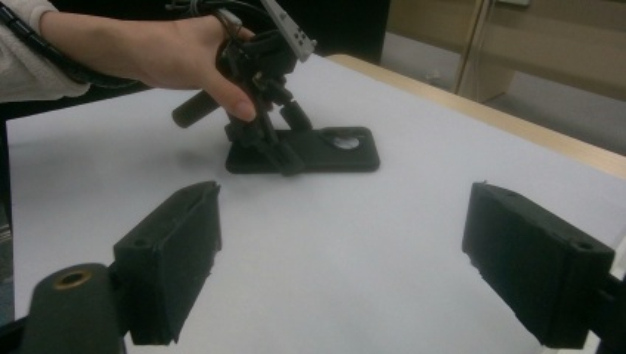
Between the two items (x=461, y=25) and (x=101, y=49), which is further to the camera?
(x=461, y=25)

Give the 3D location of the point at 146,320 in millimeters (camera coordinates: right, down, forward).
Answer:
(-34, 30, 66)

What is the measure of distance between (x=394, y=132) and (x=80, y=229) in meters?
0.349

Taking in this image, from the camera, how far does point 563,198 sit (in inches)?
12.08

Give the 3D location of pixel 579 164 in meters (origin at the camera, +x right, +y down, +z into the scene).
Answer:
(0.293, -0.014, 0.350)

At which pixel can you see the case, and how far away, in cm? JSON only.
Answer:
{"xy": [325, 154], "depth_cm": 35.1}

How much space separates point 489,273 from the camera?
0.293 feet

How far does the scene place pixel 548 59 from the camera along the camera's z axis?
1.369m

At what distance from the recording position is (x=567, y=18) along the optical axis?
1.262 meters

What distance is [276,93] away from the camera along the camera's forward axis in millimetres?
352

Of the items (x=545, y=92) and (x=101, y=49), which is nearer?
(x=101, y=49)

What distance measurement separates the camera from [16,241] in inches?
10.54

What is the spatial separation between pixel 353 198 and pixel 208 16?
0.712 feet

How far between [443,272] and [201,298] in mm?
179

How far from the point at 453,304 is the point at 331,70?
45.7 centimetres

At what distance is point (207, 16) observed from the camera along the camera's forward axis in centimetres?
29.6

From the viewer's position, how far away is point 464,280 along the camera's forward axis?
0.774 ft
